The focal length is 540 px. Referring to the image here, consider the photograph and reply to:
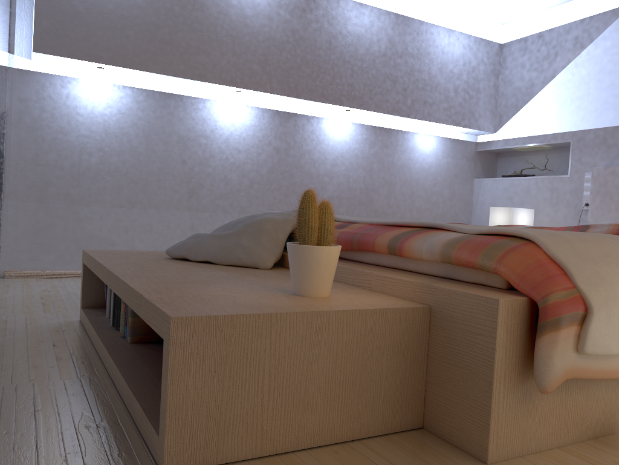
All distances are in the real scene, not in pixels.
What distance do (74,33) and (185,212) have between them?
1349 mm

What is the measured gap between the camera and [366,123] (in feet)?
15.1

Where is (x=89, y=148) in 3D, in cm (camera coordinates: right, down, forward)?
(-146, -56, 356)

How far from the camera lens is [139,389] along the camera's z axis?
4.36ft

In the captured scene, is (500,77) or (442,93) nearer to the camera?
(442,93)

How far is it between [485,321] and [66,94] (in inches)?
126

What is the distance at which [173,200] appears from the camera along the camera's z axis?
3842mm

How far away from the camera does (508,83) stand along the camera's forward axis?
493cm

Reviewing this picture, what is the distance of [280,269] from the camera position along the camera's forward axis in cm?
197

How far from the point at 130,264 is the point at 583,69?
13.0 ft

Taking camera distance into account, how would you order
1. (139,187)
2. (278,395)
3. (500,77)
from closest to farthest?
(278,395) < (139,187) < (500,77)

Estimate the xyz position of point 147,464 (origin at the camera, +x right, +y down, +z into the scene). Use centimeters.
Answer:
(-32, 46, 107)

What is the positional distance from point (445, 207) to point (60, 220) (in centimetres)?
333

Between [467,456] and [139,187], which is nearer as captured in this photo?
[467,456]

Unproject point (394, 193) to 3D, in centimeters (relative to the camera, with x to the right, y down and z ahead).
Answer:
(76, -35, 479)

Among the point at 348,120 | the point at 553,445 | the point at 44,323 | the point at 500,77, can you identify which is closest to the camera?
the point at 553,445

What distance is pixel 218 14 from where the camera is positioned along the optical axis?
12.1 feet

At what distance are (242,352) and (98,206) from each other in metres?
2.85

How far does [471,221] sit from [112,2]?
365cm

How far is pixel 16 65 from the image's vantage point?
3.33 metres

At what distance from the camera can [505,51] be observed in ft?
16.3

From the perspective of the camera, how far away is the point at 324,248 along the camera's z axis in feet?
4.38

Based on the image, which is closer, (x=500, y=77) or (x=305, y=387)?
(x=305, y=387)
